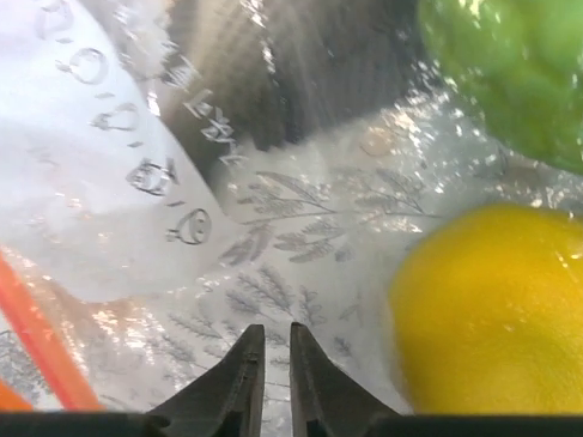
Sorting the green fruit at <556, 64> and the yellow fruit at <528, 313> by pixel row counted from the top, largest first, which ends up first in the list: the yellow fruit at <528, 313> or the green fruit at <556, 64>? The yellow fruit.
If you stood opposite the camera facing the lens, which side is the yellow fruit at <528, 313> on, right or left? Left.
